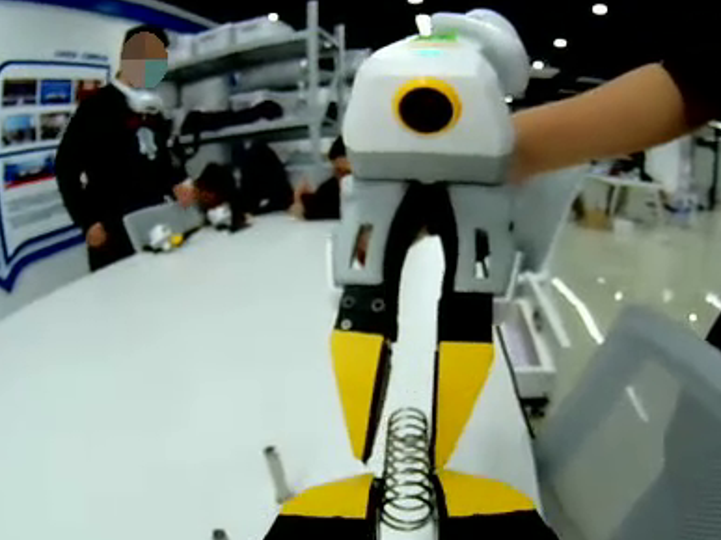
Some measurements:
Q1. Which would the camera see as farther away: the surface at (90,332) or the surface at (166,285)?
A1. surface at (166,285)

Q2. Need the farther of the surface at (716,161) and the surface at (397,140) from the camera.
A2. surface at (716,161)

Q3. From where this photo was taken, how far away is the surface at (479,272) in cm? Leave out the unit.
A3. 16.2

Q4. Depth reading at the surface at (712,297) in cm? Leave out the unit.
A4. 241.2

